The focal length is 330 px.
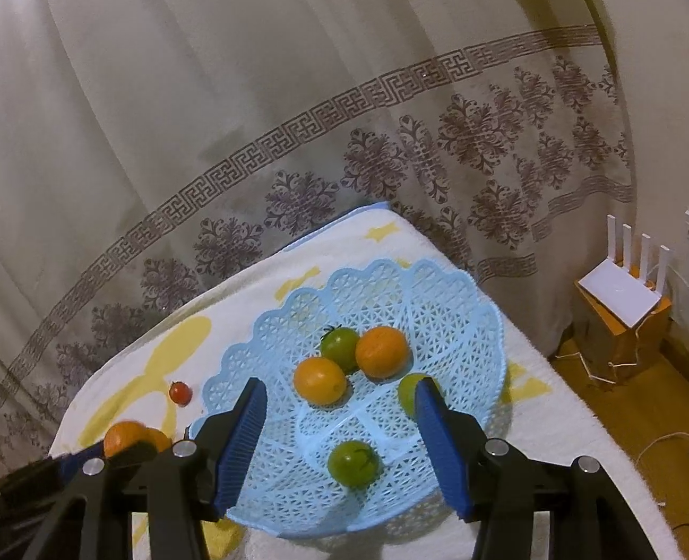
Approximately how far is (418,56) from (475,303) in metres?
0.426

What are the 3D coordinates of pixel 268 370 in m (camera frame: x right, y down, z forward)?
(-0.064, 0.077, 0.266)

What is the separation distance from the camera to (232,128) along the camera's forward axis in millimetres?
485

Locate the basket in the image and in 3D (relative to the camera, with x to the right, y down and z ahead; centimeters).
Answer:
(261, 327), at (-7.3, 4.1, 28.0)

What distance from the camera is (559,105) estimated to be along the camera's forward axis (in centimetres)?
55.4

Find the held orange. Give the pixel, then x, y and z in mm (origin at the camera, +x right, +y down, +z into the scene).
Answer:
(120,437), at (-130, 88, 139)

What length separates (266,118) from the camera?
48.6 centimetres

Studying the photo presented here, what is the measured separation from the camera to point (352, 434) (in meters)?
0.204

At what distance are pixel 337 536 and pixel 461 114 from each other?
561 millimetres

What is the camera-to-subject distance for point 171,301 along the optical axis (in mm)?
606

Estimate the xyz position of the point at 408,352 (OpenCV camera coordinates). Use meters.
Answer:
(0.046, 0.052, 0.227)

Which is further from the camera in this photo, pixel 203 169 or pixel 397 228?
pixel 203 169

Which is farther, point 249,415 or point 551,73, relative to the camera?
point 551,73

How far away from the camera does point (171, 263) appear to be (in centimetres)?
57.1

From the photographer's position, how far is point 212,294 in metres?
0.518

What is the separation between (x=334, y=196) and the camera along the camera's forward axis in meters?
0.578

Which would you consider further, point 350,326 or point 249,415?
point 350,326

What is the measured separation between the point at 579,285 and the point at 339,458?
87.0 centimetres

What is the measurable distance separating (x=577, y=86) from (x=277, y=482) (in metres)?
0.899

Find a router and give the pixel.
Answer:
(623, 289)
